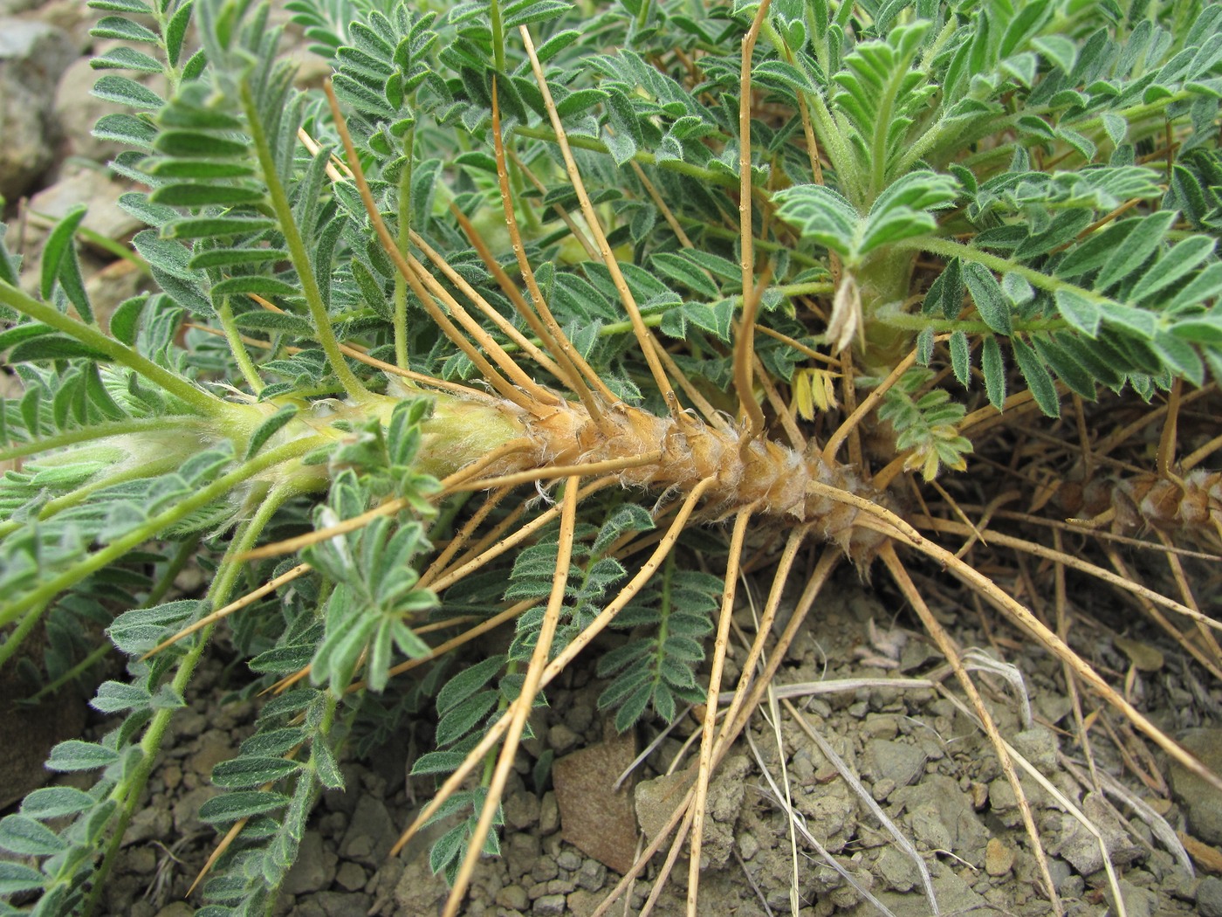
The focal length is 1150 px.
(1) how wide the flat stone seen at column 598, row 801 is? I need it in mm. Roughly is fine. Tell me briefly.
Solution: roughly 10 mm
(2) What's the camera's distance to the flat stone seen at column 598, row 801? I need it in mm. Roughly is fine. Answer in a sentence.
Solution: I'd say 152 mm.
